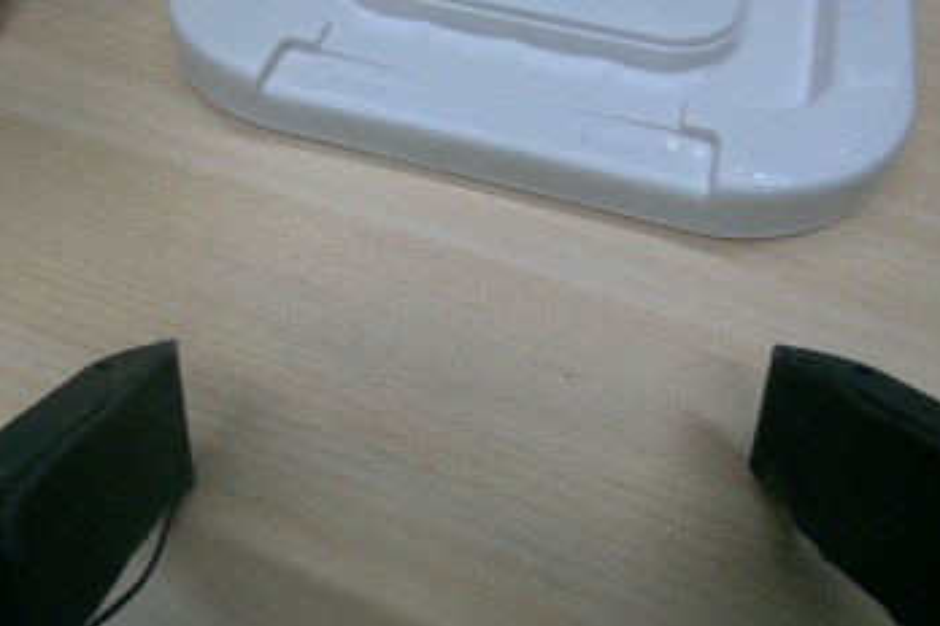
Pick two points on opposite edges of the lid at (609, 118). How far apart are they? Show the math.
True size: about 13.8 cm
Edge pixels: (244, 118), (911, 118)
Size in the image = 911 - 244 = 667 px
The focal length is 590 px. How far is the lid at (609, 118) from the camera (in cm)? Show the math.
Distance from the camera = focal length * true size / size in the image = 590 * 13.8 / 667 = 12.2 cm
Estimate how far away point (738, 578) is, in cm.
8.8
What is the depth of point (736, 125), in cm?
11.5
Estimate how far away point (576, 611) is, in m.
0.086
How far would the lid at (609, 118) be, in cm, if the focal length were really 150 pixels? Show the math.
Distance from the camera = focal length * true size / size in the image = 150 * 13.8 / 667 = 3.1 cm
